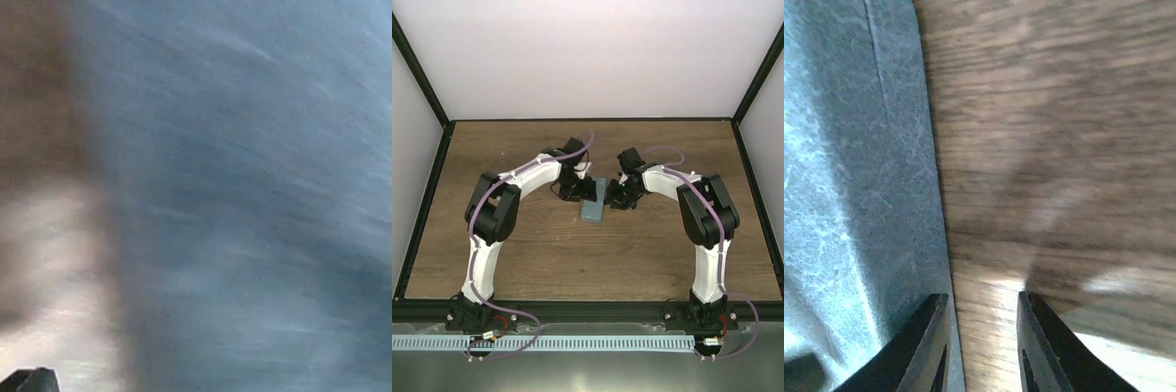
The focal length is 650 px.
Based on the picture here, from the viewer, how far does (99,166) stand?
10.6cm

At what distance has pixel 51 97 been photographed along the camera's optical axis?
0.099 metres

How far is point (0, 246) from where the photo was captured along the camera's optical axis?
0.105 metres

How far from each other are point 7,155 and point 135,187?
0.068ft

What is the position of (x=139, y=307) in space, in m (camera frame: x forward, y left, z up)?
(0.117, 0.010, -0.020)

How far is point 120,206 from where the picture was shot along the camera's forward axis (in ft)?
0.358

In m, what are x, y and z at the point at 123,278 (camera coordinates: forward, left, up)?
(0.114, 0.012, -0.014)

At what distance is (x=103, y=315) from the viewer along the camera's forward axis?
115 millimetres

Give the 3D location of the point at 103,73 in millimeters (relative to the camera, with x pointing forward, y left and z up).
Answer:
(101, 14, 19)

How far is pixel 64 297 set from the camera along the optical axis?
0.112 meters

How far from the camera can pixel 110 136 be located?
4.11 inches

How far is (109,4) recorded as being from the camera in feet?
0.317

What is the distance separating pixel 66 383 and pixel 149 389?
1.6 cm

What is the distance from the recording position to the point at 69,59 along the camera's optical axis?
9.8 centimetres
